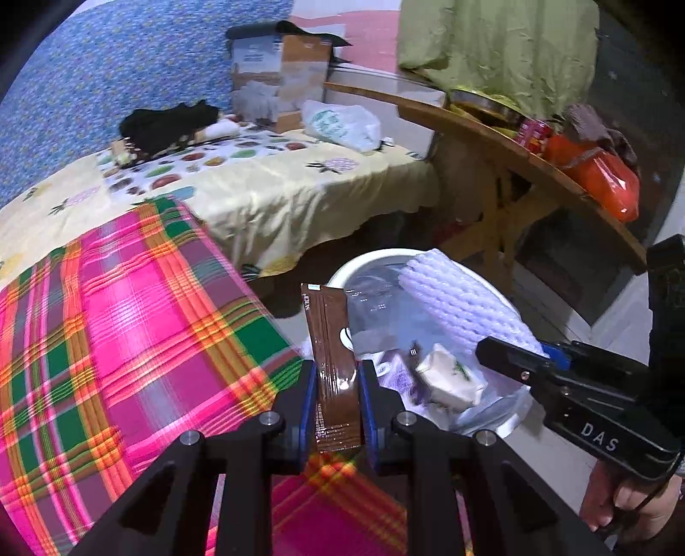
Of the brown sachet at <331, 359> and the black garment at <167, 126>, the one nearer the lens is the brown sachet.
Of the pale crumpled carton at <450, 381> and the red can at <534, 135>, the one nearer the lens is the pale crumpled carton.
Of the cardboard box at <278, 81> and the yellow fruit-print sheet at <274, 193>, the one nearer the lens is the yellow fruit-print sheet.
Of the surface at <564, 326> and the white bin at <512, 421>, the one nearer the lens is the white bin at <512, 421>.
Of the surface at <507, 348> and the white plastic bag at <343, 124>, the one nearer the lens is the surface at <507, 348>.
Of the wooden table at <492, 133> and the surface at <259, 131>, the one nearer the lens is the wooden table at <492, 133>.
